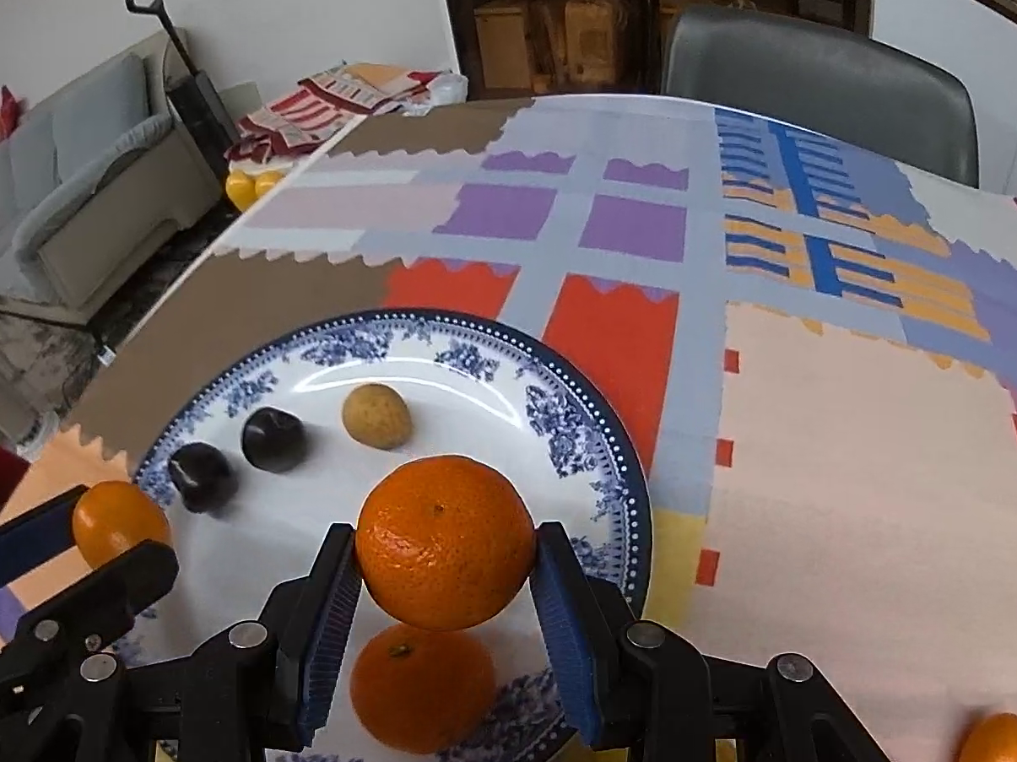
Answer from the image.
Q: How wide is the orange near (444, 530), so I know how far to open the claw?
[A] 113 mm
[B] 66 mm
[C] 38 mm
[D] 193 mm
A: C
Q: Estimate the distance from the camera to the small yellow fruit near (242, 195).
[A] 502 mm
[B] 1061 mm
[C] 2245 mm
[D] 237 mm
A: B
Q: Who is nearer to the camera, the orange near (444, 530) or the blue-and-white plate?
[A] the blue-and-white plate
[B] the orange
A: B
